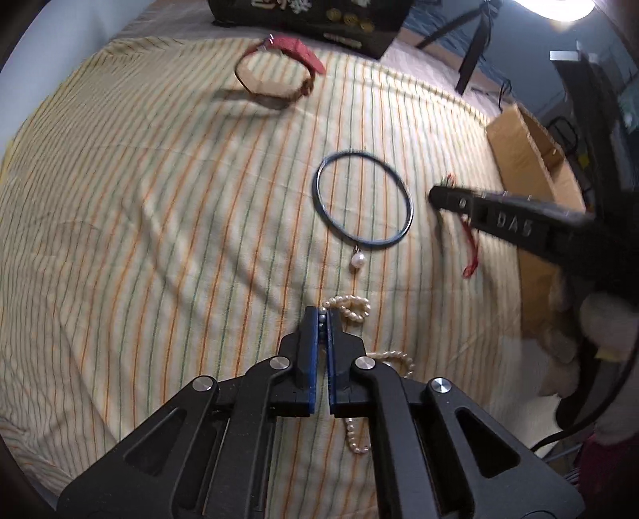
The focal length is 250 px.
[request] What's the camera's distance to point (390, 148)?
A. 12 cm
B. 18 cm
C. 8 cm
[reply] B.
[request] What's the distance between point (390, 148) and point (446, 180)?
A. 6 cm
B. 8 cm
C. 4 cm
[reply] A.
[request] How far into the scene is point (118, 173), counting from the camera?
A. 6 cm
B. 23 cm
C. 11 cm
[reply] C.
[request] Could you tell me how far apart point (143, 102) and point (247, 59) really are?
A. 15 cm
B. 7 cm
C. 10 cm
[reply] C.
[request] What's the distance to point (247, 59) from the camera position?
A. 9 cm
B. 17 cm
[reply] B.
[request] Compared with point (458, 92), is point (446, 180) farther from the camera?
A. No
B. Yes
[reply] A.
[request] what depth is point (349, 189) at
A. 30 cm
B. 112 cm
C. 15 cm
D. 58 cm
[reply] C.
